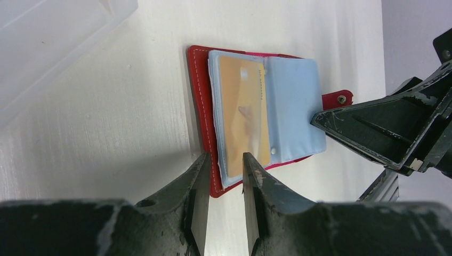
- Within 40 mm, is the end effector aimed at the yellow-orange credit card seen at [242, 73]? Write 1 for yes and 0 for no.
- 1
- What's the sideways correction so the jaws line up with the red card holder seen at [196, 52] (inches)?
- left: 0.7 in
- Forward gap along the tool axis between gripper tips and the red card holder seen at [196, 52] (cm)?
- 5.4 cm
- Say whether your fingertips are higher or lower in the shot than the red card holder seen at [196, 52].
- lower
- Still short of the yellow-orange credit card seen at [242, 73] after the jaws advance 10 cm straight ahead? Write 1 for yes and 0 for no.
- 0
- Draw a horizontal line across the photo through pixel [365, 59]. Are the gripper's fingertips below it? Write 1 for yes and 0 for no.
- 1
